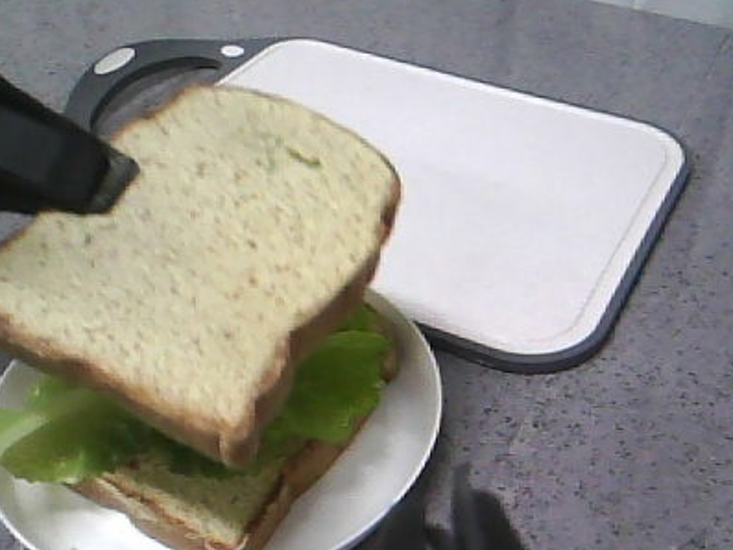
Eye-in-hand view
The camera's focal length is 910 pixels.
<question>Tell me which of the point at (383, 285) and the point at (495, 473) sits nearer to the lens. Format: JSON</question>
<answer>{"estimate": "point at (495, 473)"}</answer>
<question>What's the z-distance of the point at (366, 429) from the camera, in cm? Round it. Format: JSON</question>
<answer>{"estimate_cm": 39}</answer>
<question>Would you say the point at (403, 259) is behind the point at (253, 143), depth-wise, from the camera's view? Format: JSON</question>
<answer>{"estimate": true}</answer>
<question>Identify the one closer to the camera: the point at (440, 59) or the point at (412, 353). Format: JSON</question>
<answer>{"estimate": "point at (412, 353)"}</answer>
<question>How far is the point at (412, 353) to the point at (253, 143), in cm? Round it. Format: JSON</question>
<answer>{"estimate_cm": 11}</answer>
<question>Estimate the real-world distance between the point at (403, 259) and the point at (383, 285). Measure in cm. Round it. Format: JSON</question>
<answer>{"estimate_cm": 2}</answer>
